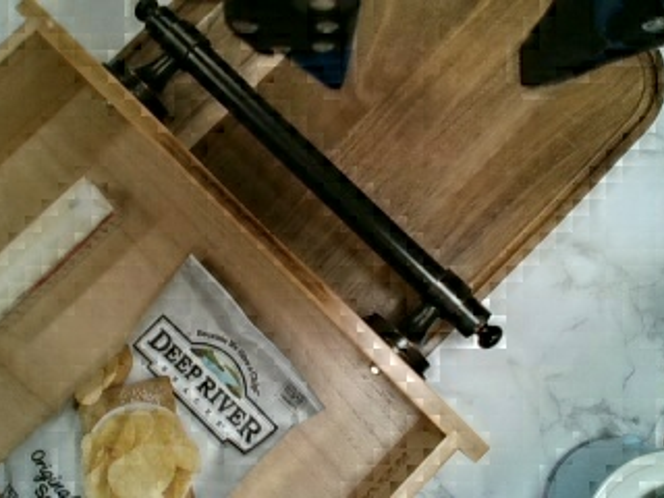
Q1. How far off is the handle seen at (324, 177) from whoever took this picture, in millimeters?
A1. 383 millimeters

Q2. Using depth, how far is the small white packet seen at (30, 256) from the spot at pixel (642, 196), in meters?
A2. 0.418 meters

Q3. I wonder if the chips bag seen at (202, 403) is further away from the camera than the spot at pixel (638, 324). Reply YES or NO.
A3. NO

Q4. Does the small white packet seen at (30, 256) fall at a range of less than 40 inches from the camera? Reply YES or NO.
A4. YES

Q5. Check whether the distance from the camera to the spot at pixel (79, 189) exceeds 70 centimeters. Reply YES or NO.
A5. NO

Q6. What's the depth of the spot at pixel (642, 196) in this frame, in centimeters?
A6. 46.7 centimeters

